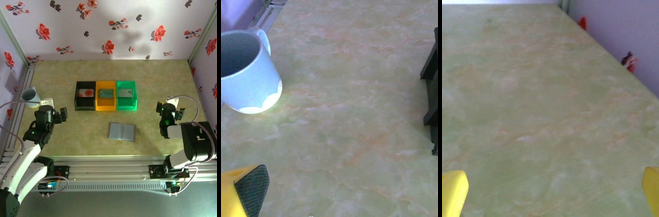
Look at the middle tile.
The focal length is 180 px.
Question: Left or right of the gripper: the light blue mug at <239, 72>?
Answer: left

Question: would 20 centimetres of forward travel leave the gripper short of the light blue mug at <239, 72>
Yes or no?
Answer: No.

